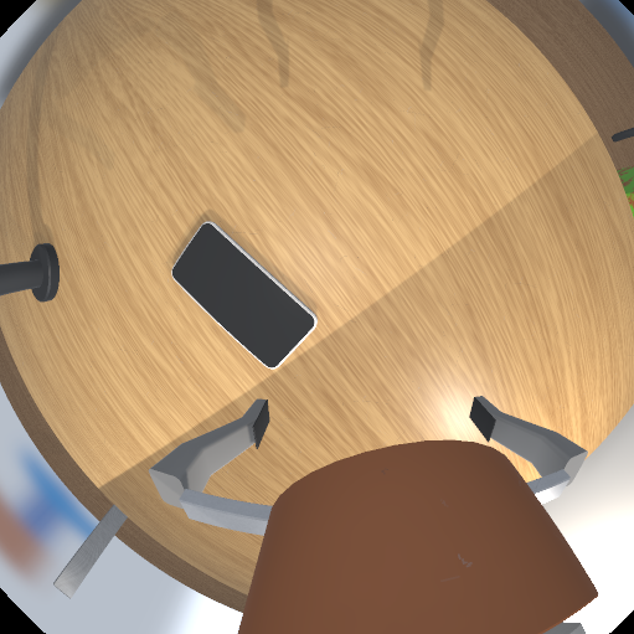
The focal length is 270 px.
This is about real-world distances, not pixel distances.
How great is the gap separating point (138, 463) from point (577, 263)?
0.680 m

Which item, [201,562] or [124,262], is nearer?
[124,262]

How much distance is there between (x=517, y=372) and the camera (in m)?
0.238

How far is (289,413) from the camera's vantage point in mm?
266

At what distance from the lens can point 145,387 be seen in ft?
0.913

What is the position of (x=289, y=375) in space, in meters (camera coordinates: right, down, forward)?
(-0.027, 0.057, 0.256)

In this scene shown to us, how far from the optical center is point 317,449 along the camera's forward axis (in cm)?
27.5

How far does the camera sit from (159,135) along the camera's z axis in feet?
0.693

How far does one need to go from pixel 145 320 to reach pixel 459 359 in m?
0.340

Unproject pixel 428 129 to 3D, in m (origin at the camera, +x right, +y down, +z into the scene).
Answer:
(0.105, -0.179, 0.193)

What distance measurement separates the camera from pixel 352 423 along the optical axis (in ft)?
0.864

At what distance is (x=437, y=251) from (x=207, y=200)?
0.727ft

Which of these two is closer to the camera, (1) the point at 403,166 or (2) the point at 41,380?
(1) the point at 403,166

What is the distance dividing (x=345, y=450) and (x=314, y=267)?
0.202 metres

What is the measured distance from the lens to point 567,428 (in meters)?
0.250

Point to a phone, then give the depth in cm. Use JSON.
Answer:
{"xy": [242, 295], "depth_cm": 23.4}

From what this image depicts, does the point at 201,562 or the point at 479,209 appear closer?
the point at 479,209

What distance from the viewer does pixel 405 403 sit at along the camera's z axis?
254 mm
